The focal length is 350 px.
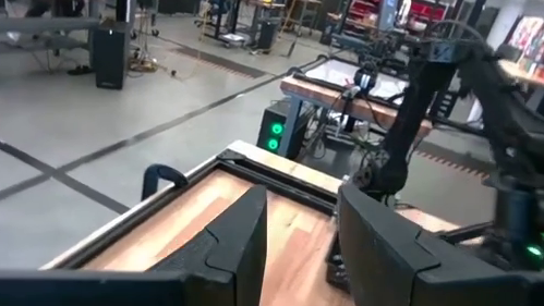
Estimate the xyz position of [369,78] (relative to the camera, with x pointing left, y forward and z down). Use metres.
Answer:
(-0.441, 1.596, -0.338)

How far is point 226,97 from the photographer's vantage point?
4.07m

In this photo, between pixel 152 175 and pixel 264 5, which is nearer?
pixel 152 175

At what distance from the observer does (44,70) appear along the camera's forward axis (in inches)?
141.90

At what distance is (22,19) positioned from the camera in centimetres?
302.6

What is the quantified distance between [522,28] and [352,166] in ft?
10.91

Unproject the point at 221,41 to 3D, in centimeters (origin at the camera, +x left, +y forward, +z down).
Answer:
(89.7, 624.2, -198.4)

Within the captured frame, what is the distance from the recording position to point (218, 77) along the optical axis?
465.4 cm

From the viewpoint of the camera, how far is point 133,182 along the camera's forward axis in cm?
226.7

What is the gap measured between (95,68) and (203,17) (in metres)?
3.02

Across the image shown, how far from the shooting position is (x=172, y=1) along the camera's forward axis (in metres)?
6.05

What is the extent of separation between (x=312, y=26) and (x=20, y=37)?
12.833ft

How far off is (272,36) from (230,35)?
72.7cm

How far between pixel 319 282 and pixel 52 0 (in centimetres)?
389.0

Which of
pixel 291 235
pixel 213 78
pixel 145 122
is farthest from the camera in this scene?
pixel 213 78

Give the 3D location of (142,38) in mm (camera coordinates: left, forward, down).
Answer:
(1891, 5083, -1667)

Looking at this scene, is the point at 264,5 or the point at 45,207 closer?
the point at 45,207

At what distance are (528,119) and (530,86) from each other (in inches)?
152.50

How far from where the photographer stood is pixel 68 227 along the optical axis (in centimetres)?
179.5

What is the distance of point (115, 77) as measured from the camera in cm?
353.8

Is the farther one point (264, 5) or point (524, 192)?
point (264, 5)

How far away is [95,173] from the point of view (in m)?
2.26

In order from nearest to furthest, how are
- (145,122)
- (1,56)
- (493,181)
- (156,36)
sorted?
1. (493,181)
2. (145,122)
3. (1,56)
4. (156,36)
